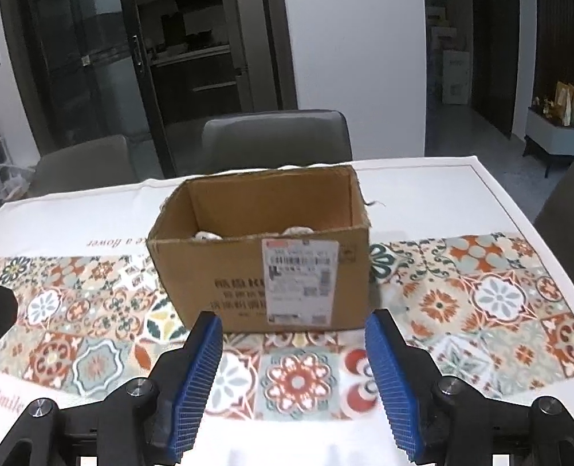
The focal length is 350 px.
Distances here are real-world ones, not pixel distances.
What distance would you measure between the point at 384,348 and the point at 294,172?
1.199ft

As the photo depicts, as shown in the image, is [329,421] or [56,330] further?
[56,330]

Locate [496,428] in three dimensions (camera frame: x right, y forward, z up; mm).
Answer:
(52, 67, -50)

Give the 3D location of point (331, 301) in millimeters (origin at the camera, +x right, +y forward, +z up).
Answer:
(49, 383, -75)

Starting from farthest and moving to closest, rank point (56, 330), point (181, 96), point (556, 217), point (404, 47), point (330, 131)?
point (181, 96)
point (404, 47)
point (330, 131)
point (556, 217)
point (56, 330)

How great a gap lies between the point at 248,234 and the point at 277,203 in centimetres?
6.7

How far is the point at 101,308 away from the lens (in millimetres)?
495

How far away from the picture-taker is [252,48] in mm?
1520

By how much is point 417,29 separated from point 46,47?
1.929 metres

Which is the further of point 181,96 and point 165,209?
point 181,96

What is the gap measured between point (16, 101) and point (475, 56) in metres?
3.836

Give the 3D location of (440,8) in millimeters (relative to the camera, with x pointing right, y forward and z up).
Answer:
(1662, 3012, 2442)

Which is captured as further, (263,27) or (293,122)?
(263,27)

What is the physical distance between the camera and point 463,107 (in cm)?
318.0

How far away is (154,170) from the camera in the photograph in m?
1.918

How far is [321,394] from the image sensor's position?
1.155ft

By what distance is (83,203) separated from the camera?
805 millimetres

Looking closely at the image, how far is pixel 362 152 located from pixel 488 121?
6.803 feet

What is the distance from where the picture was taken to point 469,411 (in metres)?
0.070

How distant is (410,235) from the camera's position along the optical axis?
1.796 feet

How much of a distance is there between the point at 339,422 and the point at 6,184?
2.268 meters

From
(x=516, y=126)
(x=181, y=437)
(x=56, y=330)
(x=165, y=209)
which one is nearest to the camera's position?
(x=181, y=437)

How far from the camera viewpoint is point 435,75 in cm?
311.8
